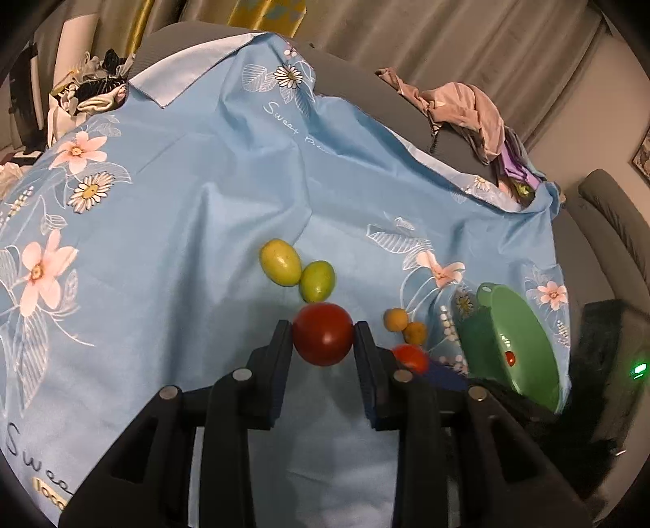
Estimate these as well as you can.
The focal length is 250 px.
Question: Taking the darker tomato at <323, 332> as the closer one, how much farther is the blue floral cloth at <183, 228>?
Answer: ~7.6 cm

Question: Estimate the camera's range to the surface at <195, 157>.
Answer: ~28.6 cm

Question: How much further away from here is the surface at <214, 162> than the surface at <230, 316>?
Answer: ~10.5 cm

Question: How much distance separates the camera from the surface at <328, 455>?
Answer: ~14.7 cm

Question: Compare the depth of the surface at <445, 178> and the surface at <174, 191>. Which is farther?
Answer: the surface at <445, 178>

Question: How far is it from the blue floral cloth at <183, 228> over to the darker tomato at <323, 332>?
Answer: ~15.7 cm

Question: From where this photo was taken, how far away is the surface at <468, 351>?
Answer: ~23.6 cm

